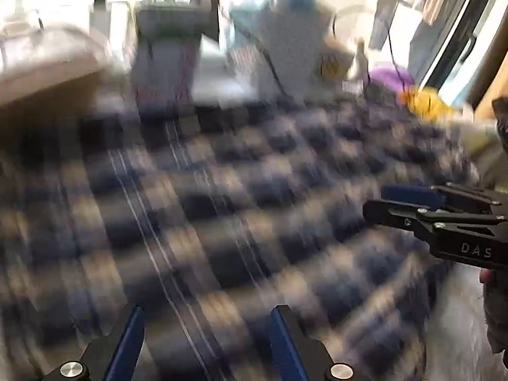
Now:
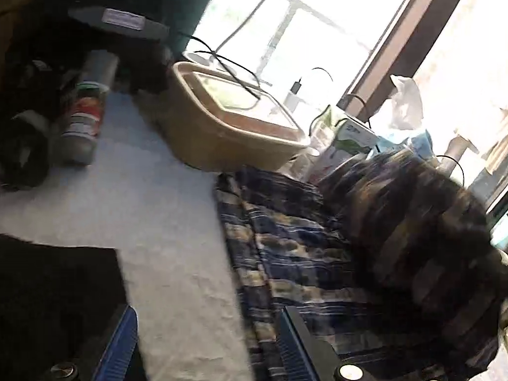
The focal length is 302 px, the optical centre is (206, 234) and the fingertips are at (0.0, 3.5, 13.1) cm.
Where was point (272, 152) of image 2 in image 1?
[61, 93]
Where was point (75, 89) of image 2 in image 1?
out of view
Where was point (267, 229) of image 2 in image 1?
[38, 204]
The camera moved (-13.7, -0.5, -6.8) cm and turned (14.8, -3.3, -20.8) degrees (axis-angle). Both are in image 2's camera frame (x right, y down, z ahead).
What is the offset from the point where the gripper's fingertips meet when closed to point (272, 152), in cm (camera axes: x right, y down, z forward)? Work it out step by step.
Same point in image 1: (61, 93)
Lens distortion: too large to triangulate
Depth ≈ 28.4 cm
Right of the camera ≈ 6.5 cm
Down from the camera ≈ -8.1 cm
From the fingertips = (right, down, depth) − fingertips = (6.5, -8.1, 28.4) − (0.0, 3.5, 13.1) = (6.5, -11.6, 15.3) cm
Would the fingertips close on that exact spot? no
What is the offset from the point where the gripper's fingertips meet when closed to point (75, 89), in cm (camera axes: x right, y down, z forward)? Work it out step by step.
Same point in image 1: out of view, so can't triangulate
Depth ≈ 18.9 cm
Right of the camera ≈ -9.6 cm
Down from the camera ≈ -10.7 cm
From the fingertips = (right, down, depth) − fingertips = (-9.6, -10.7, 18.9) − (0.0, 3.5, 13.1) = (-9.6, -14.2, 5.8) cm
Would the fingertips close on that exact spot? no
